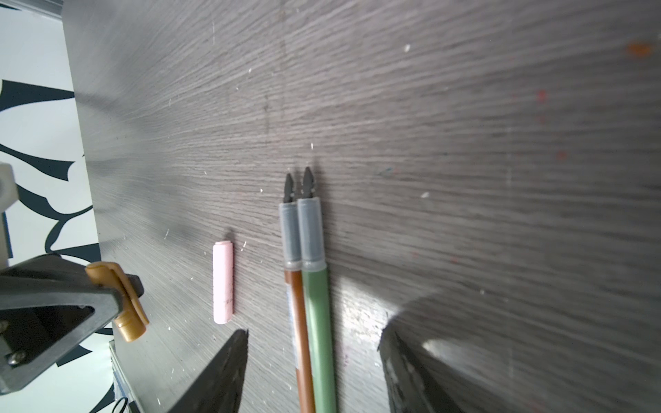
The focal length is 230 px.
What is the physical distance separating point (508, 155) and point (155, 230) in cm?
31.1

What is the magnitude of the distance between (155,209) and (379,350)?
262 mm

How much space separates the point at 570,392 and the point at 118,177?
461 millimetres

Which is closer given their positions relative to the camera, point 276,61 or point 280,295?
point 276,61

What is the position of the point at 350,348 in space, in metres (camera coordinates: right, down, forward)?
(0.015, 0.061, 0.107)

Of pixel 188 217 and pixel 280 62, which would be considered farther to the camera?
pixel 188 217

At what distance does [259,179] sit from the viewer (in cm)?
13.4

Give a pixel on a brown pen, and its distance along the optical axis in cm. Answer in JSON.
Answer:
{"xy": [296, 322], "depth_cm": 11.1}

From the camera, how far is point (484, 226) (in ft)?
0.230

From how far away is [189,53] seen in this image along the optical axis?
0.544 feet

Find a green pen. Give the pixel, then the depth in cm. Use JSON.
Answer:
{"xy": [317, 307], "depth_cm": 10.5}

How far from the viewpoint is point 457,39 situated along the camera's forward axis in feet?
0.226

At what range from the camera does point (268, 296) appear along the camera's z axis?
14.3 cm

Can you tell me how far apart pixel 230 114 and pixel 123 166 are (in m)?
0.264

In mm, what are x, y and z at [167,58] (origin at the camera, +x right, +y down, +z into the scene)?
(-122, -115, 188)

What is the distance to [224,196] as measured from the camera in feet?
0.525

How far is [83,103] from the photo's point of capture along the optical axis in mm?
429

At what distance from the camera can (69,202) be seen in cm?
53.0

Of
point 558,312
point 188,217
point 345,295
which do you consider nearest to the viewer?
point 558,312
